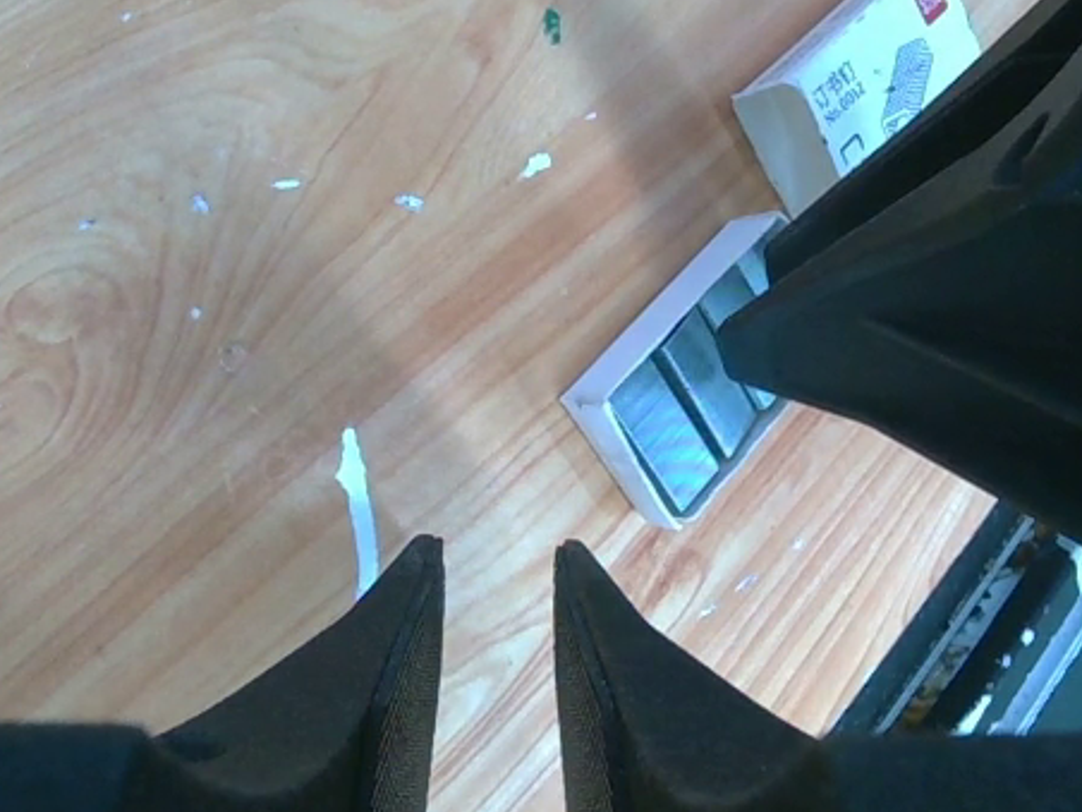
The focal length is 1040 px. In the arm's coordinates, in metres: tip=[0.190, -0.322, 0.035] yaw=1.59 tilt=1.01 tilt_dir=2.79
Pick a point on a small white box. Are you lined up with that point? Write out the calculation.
Small white box: pixel (886, 51)
Spot straight below the gripper: (411, 545)
Gap right in the image ≈ 0.092 m
Gap up in the image ≈ 0.098 m
Image right, in the arm's axes = (cos(yaw), sin(yaw)) = (cos(1.59), sin(1.59)) = (-0.019, 1.000)
Image up, in the arm's axes = (-sin(yaw), cos(yaw)) = (-1.000, -0.019)
Move = gap right × image right + gap up × image up = 0.092 × (-0.019, 1.000) + 0.098 × (-1.000, -0.019) = (-0.100, 0.090) m
Goal = tip + move = (0.190, -0.322) + (-0.100, 0.090) = (0.090, -0.232) m
Distance to move = √((-0.100)² + 0.090²) = 0.135 m
Lined up (within 0.02 m)? 0.135 ≥ 0.02, so no
